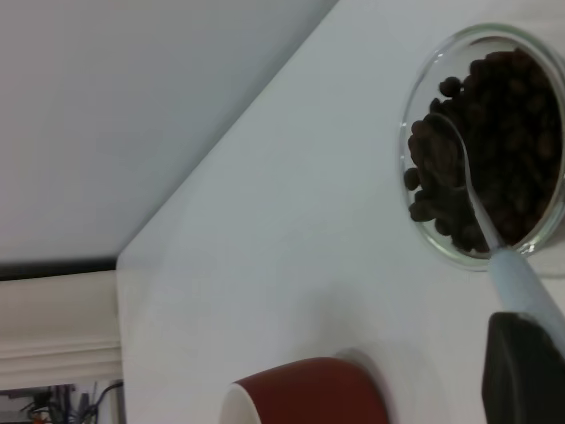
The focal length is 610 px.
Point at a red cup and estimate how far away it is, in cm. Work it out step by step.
Pixel: (318, 391)
Endpoints: (228, 392), (377, 392)
Apparent size = 377 − 228 = 149 px
Physical size ≈ 9.4 cm
Depth = focal length × physical size / apparent size = 610 × 9.4 / 149 = 38.5 cm
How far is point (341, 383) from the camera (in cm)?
37.9
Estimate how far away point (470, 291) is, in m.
0.33
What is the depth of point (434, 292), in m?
0.35
